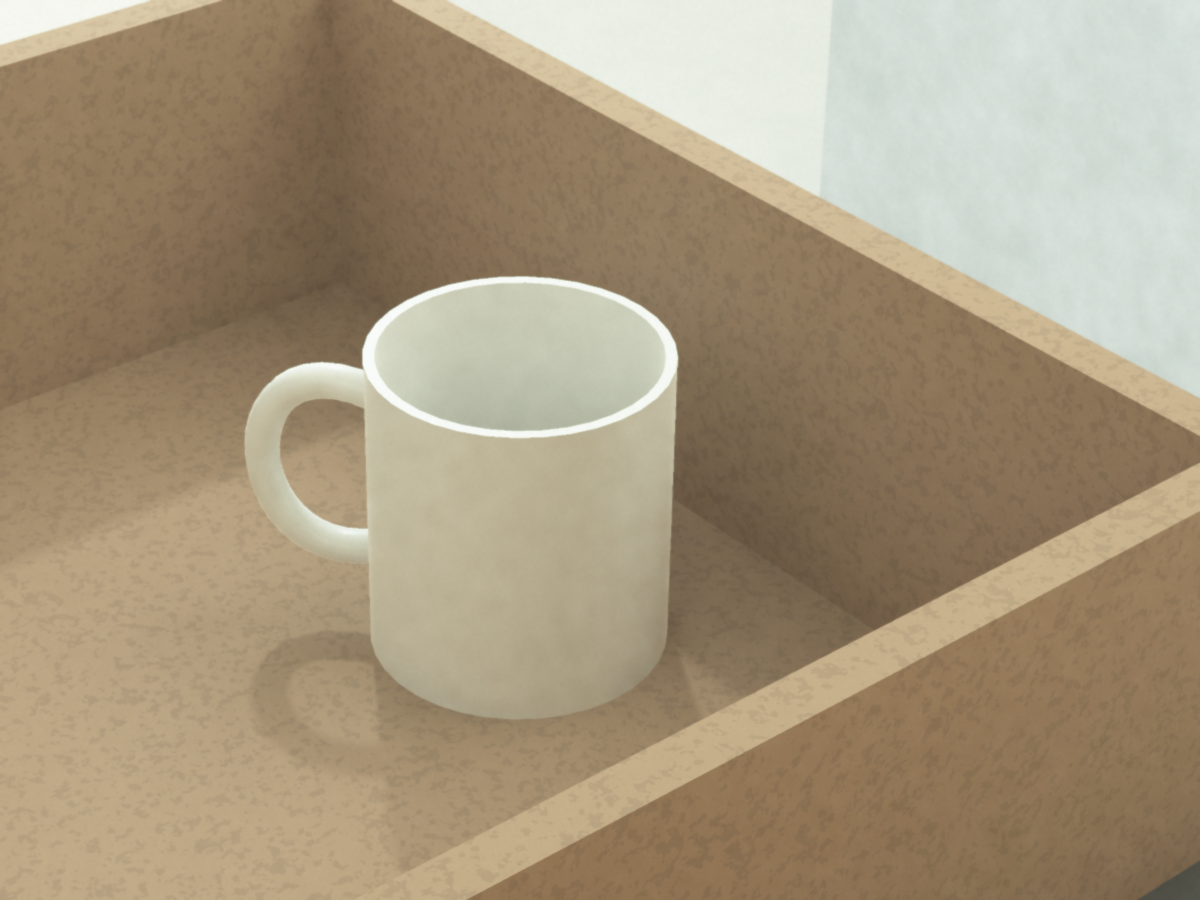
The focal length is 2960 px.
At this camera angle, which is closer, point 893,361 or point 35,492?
point 893,361

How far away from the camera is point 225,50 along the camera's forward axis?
0.947 m

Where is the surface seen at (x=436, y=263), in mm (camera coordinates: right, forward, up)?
(-54, 972, 61)

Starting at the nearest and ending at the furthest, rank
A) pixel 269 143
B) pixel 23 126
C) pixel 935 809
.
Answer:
pixel 935 809, pixel 23 126, pixel 269 143

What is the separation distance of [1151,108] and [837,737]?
1.774 meters

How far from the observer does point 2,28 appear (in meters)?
2.022

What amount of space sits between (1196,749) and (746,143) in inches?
86.79

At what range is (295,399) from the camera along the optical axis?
0.821 meters

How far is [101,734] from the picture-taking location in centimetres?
80.9

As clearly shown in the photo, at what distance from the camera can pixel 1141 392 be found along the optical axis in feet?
2.445

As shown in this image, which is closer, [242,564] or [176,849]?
[176,849]

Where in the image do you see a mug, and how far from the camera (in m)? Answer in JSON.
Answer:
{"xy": [499, 517], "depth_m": 0.782}

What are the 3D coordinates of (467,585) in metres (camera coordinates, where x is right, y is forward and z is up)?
(-0.036, 0.796, -0.036)

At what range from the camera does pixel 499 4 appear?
125.68 inches

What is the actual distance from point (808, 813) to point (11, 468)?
1.197 ft

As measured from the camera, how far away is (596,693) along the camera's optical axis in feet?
2.693

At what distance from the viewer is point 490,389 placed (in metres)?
0.856

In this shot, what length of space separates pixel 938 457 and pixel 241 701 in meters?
0.204
